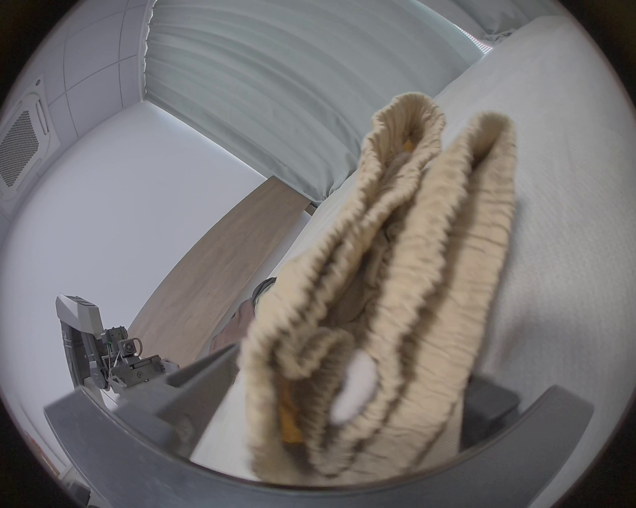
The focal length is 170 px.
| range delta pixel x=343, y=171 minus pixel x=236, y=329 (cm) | 60.7 |
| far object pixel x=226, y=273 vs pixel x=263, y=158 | pixel x=263, y=158 |
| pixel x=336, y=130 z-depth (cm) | 86.3 |
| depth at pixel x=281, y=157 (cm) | 114.9 |
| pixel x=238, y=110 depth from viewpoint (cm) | 93.5 |
